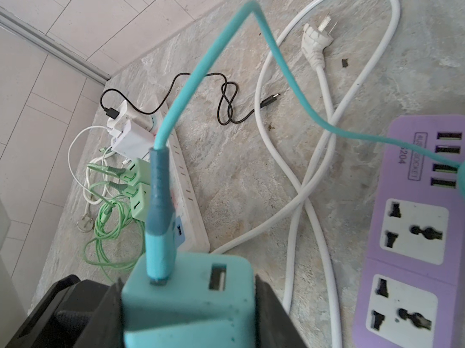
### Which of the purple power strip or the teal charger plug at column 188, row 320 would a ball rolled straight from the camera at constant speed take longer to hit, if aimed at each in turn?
the purple power strip

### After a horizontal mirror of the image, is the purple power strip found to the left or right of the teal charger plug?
left

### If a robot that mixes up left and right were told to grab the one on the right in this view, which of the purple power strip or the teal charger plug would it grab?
the teal charger plug

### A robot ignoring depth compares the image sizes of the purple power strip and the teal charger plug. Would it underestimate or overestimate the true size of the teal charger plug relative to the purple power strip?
overestimate

